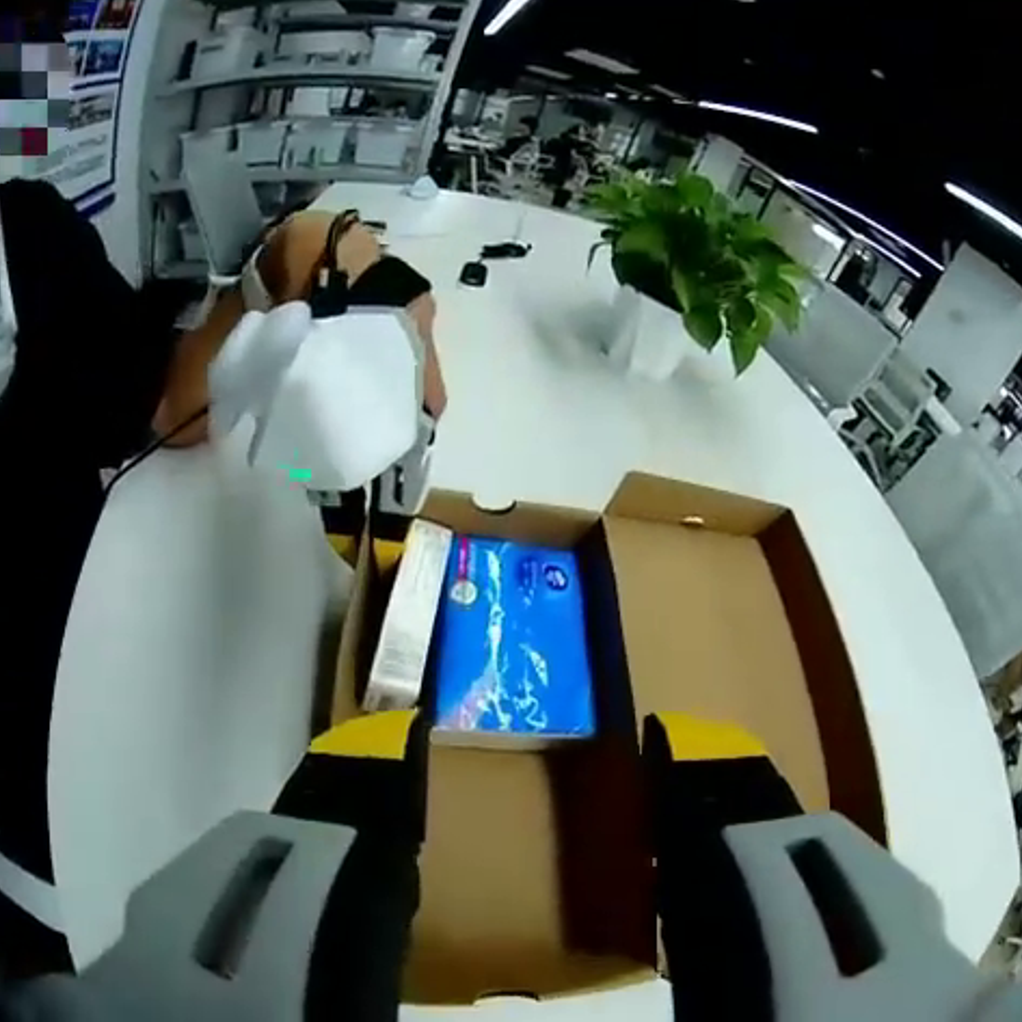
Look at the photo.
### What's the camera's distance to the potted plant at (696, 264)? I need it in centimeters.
About 50.0 cm.

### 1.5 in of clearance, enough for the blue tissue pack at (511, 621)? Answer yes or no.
No.

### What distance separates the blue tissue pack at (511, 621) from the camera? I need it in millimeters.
About 282 mm.

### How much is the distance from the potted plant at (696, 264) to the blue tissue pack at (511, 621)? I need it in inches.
About 20.0 in.

